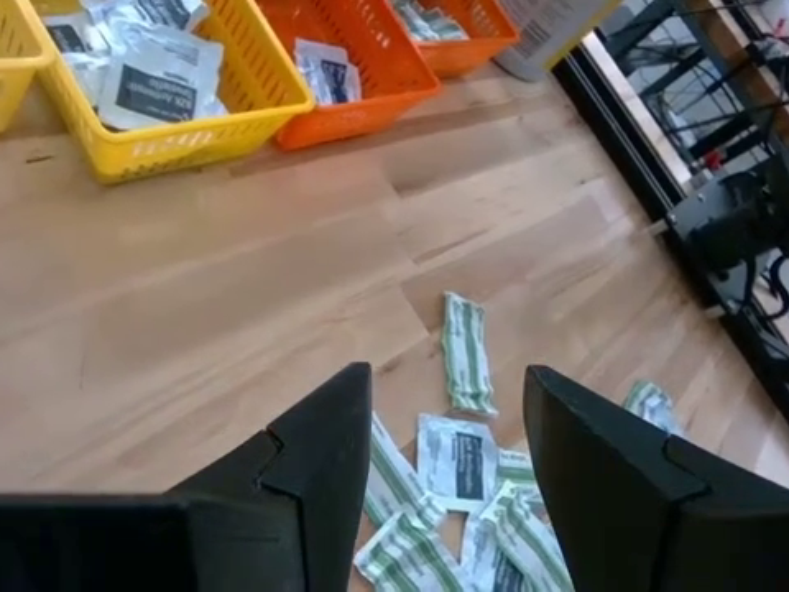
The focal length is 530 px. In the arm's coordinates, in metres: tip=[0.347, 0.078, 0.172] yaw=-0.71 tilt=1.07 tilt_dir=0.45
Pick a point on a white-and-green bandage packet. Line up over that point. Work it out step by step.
White-and-green bandage packet: at (469, 385)
Spot straight below the gripper: (186, 525)
Gap right in the picture: about 0.151 m
Gap up in the picture: about 0.098 m
Picture right, in the arm's axes = (cos(yaw), sin(yaw)) = (cos(-0.71), sin(-0.71)) = (0.758, -0.652)
Picture up, in the arm's axes = (-sin(yaw), cos(yaw)) = (0.652, 0.758)
Move = gap right * picture right + gap up * picture up = 0.151 * (0.758, -0.652) + 0.098 * (0.652, 0.758) = (0.178, -0.024) m
New position = tip + move = (0.347, 0.078) + (0.178, -0.024) = (0.525, 0.054) m
Distance to move = sqrt(0.178^2 + (-0.024)^2) = 0.180 m
Lined up before the move (within 0.02 m)? 0.180 >= 0.02, so no
